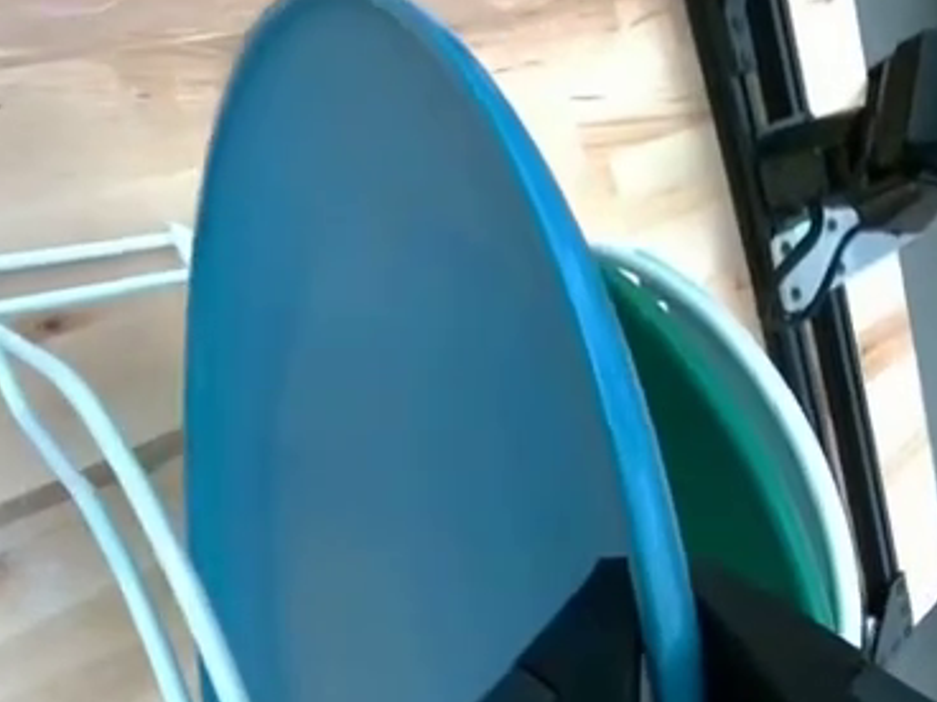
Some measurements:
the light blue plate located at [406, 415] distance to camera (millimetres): 167
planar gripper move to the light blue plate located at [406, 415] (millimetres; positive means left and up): [45, 2]
